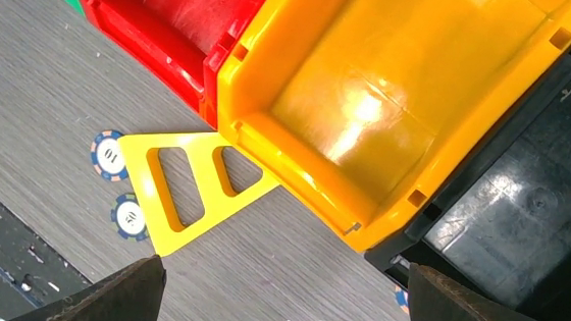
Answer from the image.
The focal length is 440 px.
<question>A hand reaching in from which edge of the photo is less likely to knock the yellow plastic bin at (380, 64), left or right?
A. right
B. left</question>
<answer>B</answer>
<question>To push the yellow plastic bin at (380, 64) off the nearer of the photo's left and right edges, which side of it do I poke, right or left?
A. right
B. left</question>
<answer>B</answer>
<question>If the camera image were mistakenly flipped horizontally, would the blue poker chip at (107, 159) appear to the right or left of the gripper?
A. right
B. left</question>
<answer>A</answer>
